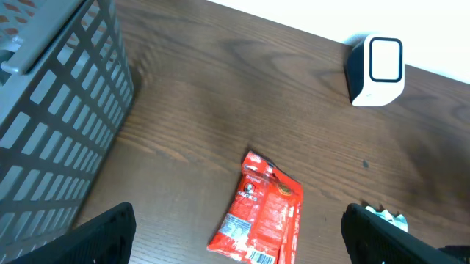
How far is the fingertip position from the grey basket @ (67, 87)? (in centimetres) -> 20.0
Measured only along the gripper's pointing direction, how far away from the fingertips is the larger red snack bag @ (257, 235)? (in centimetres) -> 18.5
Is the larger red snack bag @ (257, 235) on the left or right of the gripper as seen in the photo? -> right
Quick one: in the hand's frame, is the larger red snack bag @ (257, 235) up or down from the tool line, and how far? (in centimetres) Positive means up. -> -22.9
